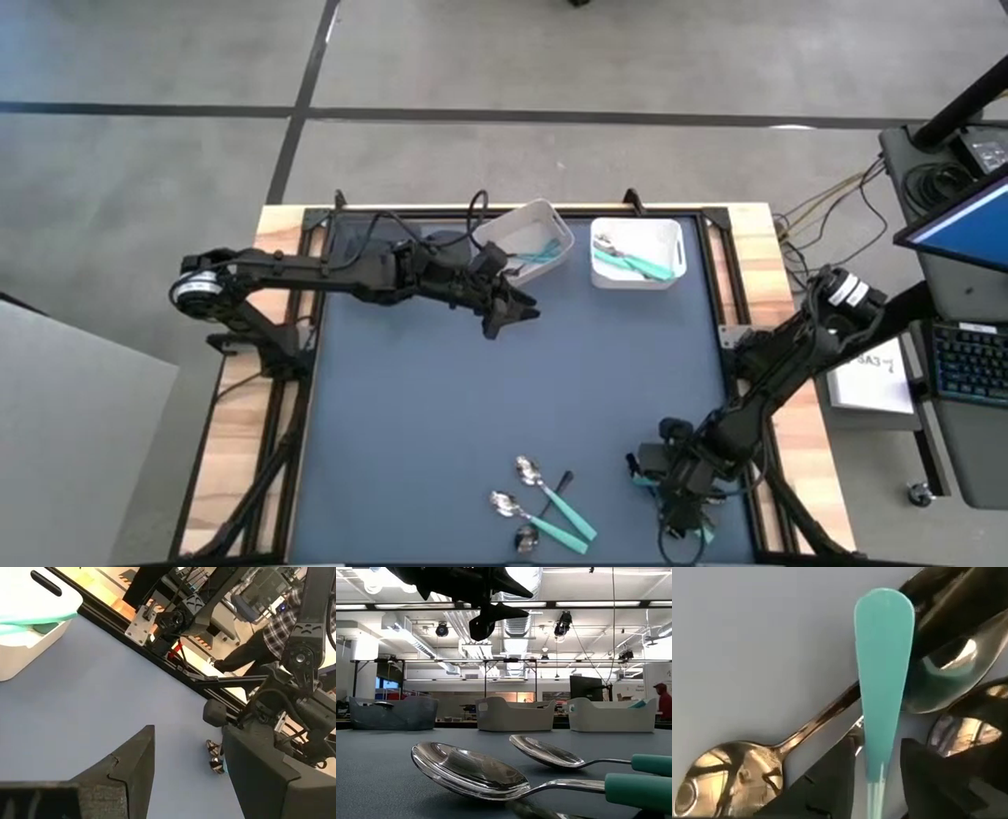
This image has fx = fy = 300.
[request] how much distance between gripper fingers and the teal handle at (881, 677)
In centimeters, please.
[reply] 3.6cm
